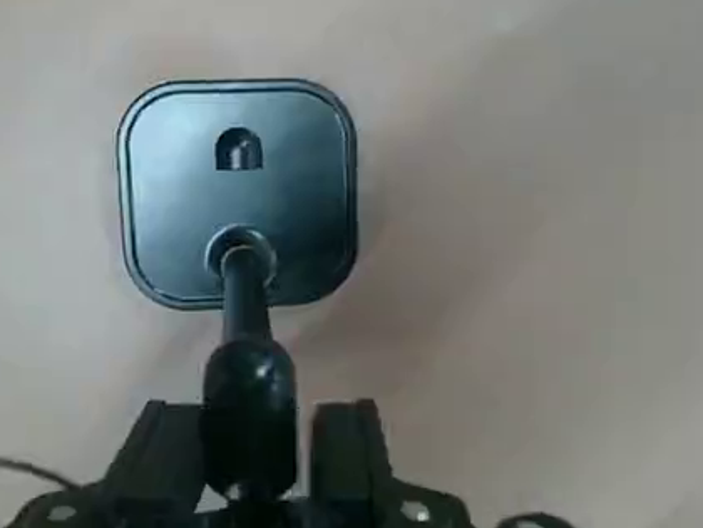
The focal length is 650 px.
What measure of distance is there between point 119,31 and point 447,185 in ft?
0.65

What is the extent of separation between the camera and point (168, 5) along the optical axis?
0.33 meters

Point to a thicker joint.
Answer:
(248, 391)

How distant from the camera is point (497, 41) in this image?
1.188 feet

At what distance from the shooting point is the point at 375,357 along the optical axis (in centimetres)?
38.0

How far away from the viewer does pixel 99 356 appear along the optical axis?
14.07 inches

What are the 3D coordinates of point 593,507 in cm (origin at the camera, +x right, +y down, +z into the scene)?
(14.7, 14.8, 41.4)

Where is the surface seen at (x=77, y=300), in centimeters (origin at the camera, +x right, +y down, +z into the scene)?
(-15.2, 2.0, 35.1)

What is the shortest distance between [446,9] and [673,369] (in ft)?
0.83

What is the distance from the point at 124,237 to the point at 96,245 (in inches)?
0.92

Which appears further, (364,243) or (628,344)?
(628,344)

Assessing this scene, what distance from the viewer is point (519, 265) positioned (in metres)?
0.38

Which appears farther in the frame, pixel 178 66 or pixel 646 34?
pixel 646 34

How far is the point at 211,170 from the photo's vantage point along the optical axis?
1.096ft

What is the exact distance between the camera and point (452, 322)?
1.259 feet

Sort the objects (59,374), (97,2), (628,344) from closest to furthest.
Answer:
(97,2) → (59,374) → (628,344)

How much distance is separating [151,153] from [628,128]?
0.27 meters

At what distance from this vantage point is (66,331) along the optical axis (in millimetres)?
352
